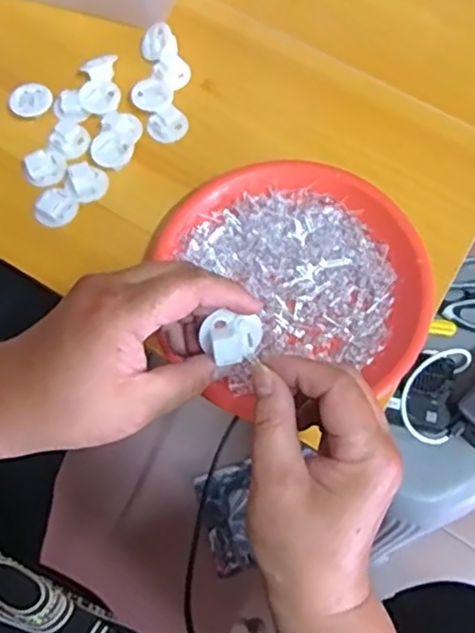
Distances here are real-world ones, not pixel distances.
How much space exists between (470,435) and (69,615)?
1.455 ft

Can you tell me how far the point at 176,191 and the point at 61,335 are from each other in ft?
0.809

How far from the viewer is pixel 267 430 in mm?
300

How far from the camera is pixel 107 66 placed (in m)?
0.522

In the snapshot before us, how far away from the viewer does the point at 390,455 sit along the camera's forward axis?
0.288 meters

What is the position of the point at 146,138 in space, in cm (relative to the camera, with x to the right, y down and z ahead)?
(-7.3, -14.5, 51.2)

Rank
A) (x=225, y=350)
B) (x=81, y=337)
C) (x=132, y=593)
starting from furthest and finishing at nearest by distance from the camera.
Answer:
(x=132, y=593) → (x=225, y=350) → (x=81, y=337)

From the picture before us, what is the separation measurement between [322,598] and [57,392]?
0.151 metres

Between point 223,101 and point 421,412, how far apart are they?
34.3 centimetres

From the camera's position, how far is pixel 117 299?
29.4 cm

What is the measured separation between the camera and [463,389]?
0.605 metres

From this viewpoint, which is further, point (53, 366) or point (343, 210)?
point (343, 210)

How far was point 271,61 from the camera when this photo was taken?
1.774 feet

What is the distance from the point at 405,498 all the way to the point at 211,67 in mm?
450

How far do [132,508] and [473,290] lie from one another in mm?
557

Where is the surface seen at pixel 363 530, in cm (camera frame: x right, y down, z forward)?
(5.8, 9.6, 28.8)

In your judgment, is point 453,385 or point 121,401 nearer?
point 121,401

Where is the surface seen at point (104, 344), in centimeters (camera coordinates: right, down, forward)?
(-5.9, 1.2, 29.4)

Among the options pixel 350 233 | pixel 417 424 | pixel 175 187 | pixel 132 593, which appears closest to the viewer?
pixel 350 233

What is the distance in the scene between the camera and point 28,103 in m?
0.517

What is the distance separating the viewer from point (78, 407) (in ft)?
0.978

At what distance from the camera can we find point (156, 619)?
852mm

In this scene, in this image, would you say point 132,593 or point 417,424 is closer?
point 417,424
